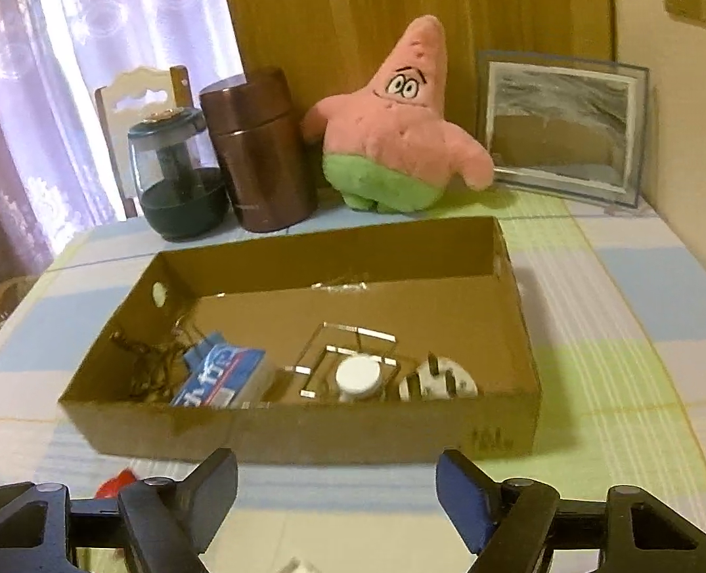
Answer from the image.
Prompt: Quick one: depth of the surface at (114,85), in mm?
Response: That's 1225 mm.

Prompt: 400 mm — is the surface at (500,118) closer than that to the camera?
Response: Nope

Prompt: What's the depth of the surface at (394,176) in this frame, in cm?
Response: I'd estimate 53.9 cm.

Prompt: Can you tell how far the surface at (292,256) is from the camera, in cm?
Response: 47.2 cm from the camera.

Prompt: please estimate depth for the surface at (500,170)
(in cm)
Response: Close to 60.1 cm.

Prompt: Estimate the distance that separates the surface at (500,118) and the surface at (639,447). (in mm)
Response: It's about 437 mm.

